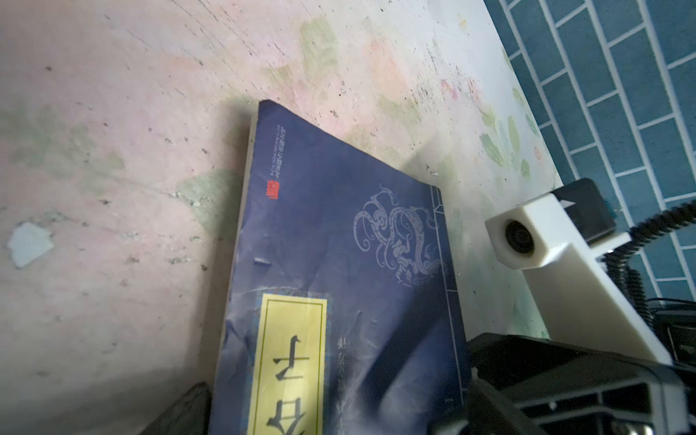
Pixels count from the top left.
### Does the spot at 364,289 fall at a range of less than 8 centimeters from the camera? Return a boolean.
False

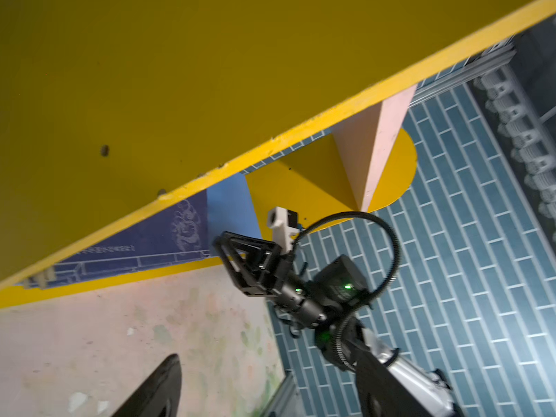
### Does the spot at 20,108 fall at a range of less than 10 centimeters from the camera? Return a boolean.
False

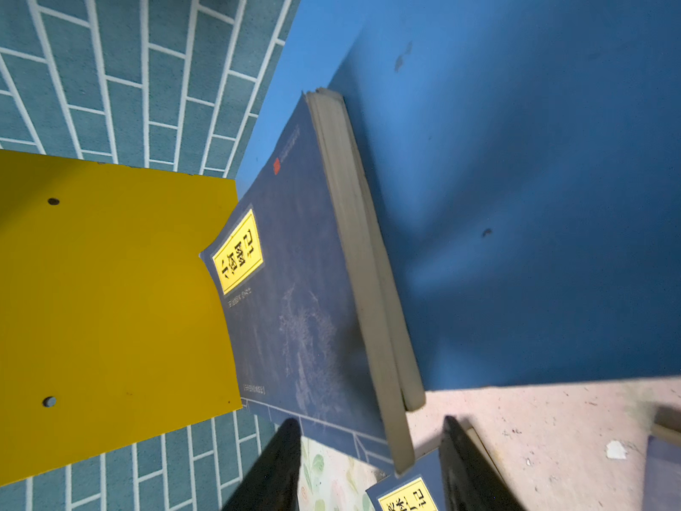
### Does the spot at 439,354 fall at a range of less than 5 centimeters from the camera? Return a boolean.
False

